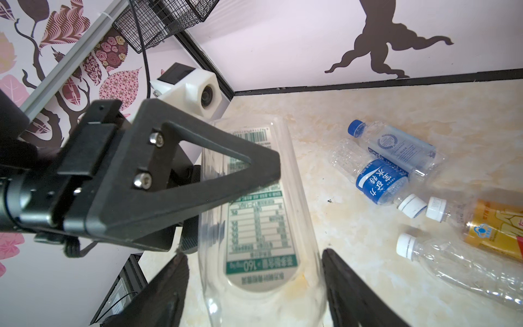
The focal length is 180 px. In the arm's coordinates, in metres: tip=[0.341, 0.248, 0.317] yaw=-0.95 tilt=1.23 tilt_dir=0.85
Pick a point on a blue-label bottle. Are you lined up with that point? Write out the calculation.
Blue-label bottle: pixel (379, 181)
Going straight down, the gripper lands at: (251, 259)
Error right in the picture: about 0.096 m
Error up in the picture: about 0.133 m
Picture right, in the arm's axes = (cos(yaw), sin(yaw)) = (cos(-0.95), sin(-0.95)) = (0.582, -0.813)
Picture up, in the arm's axes = (-sin(yaw), cos(yaw)) = (0.813, 0.582)
Move = error right * picture right + error up * picture up = 0.096 * (0.582, -0.813) + 0.133 * (0.813, 0.582) = (0.164, -0.001) m
New position = tip + move = (0.341, 0.248) + (0.164, -0.001) = (0.505, 0.247) m
Length of the move = sqrt(0.164^2 + (-0.001)^2) = 0.164 m
Lined up (within 0.02 m)? 0.164 >= 0.02, so no
